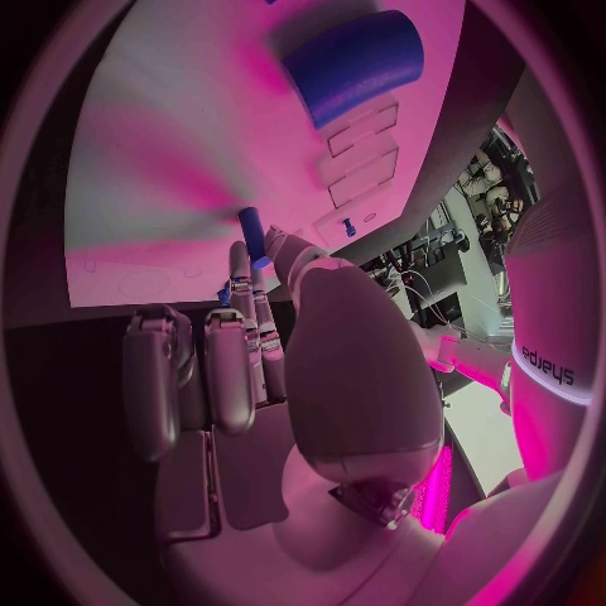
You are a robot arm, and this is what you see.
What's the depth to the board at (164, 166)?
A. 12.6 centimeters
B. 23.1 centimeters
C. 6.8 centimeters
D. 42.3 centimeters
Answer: C
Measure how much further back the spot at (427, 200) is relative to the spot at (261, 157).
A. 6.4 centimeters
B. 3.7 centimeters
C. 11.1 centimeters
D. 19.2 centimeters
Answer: D
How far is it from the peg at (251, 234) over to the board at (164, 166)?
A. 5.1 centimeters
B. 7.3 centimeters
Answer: B
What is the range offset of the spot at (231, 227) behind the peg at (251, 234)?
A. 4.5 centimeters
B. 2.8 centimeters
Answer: B
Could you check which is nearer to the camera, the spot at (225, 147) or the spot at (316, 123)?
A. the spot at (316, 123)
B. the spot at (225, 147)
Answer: A
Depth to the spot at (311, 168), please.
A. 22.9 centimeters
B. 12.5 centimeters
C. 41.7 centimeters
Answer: B
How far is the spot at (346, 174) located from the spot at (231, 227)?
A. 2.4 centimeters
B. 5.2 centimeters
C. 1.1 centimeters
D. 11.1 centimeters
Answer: D
